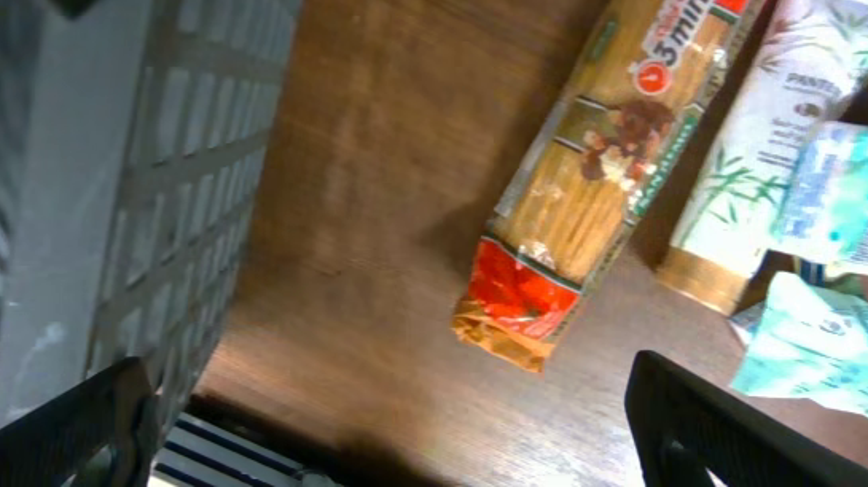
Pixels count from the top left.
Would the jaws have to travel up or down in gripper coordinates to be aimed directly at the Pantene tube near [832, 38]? up
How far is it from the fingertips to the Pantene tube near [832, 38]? 0.358 metres
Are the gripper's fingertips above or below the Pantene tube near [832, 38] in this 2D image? below
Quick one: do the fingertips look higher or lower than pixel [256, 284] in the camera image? lower
